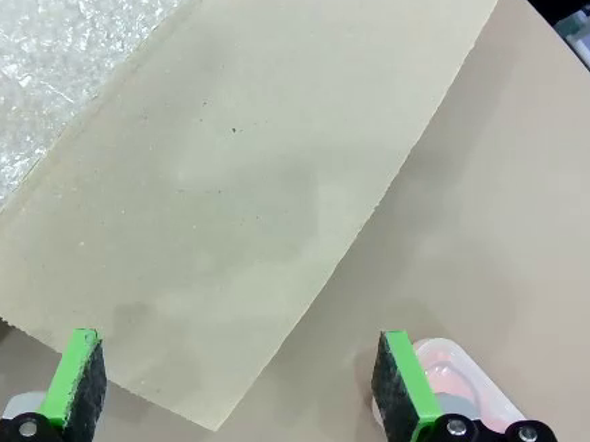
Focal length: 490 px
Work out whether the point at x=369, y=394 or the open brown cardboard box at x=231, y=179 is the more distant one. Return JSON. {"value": "point at x=369, y=394"}
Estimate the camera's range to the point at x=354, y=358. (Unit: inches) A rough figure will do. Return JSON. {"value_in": 10}
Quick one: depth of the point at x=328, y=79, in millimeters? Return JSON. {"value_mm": 190}
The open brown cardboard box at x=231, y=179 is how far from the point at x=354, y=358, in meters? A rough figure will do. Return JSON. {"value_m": 0.13}
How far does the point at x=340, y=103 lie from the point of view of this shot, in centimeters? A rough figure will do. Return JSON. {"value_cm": 20}
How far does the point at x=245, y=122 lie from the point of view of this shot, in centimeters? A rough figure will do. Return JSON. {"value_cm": 17}
